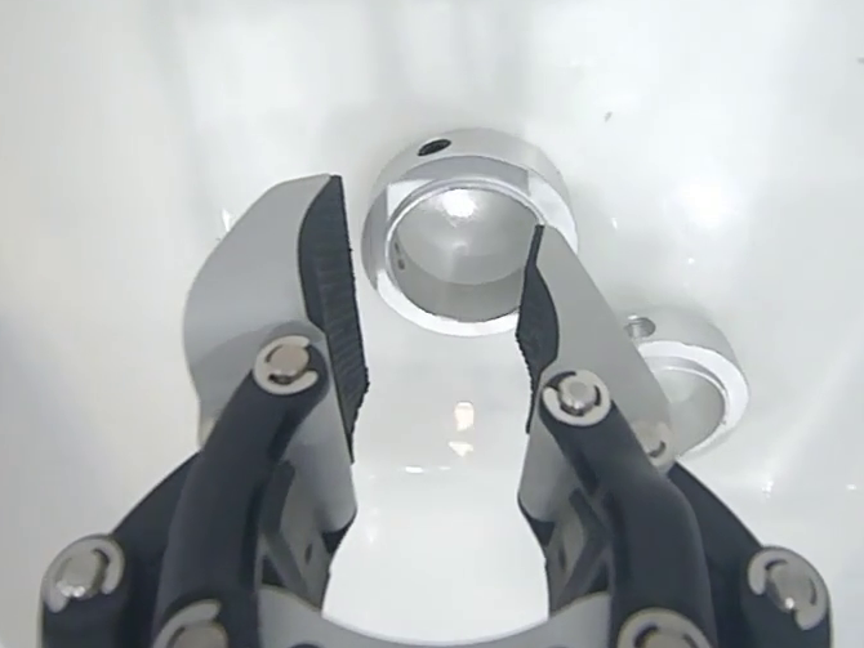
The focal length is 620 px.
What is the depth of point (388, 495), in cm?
21.2
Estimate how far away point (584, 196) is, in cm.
14.7
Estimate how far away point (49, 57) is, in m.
0.137
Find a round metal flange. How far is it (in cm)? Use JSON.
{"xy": [455, 208], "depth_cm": 14.4}
